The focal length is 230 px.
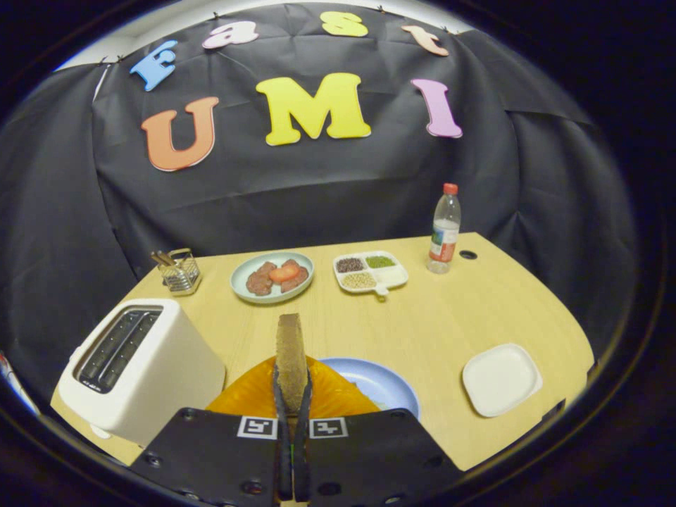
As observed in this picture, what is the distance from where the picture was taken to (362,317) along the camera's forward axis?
399 mm

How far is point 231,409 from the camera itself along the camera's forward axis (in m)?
0.065

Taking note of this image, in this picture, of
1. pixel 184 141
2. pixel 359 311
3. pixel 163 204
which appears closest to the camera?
pixel 359 311

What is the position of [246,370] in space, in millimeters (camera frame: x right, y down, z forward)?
(-131, 202, 277)

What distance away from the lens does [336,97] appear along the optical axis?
60.1 cm

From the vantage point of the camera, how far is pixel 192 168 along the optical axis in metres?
0.616

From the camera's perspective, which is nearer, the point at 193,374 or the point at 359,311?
the point at 193,374

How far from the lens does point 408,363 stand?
0.962 feet

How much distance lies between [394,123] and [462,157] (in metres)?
0.315

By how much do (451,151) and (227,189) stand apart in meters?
0.852

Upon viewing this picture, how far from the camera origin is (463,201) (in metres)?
0.808

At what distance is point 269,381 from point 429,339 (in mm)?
322

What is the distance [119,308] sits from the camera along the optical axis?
17.6 centimetres

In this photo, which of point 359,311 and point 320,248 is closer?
point 359,311

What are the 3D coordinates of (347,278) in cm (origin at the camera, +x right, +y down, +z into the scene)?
(2.2, 6.3, 50.2)

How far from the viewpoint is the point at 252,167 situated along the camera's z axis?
666 millimetres

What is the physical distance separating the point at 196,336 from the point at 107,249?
82.8 centimetres

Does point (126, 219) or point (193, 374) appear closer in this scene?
point (193, 374)

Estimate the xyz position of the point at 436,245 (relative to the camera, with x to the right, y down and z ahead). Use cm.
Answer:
(23.1, -2.2, 49.5)

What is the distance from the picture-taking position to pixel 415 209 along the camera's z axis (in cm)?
80.7

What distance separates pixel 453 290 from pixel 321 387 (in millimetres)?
446

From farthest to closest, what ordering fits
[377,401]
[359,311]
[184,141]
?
[184,141]
[359,311]
[377,401]

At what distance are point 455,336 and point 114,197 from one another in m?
1.198
